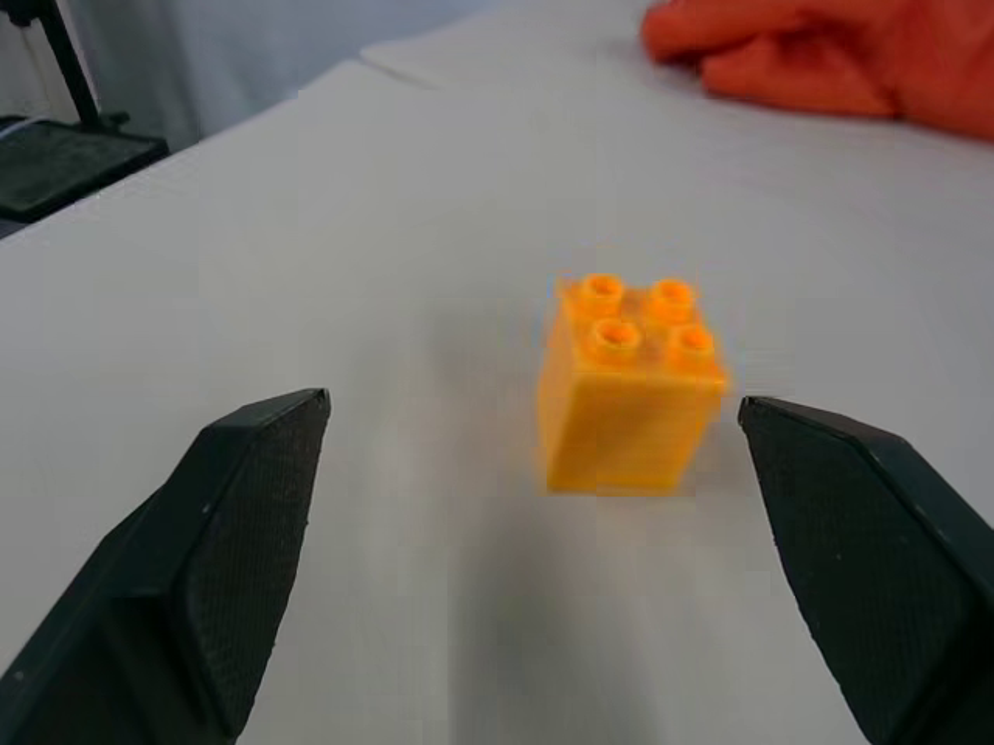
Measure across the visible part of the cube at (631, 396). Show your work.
Physical size ≈ 5.0 cm
Edges: (624, 496), (640, 287)
Size in the image = √((640 − 624)² + (496 − 287)²) = 210 px
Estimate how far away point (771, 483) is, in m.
0.093
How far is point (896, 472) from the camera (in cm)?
6.9
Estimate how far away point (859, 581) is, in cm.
7.2
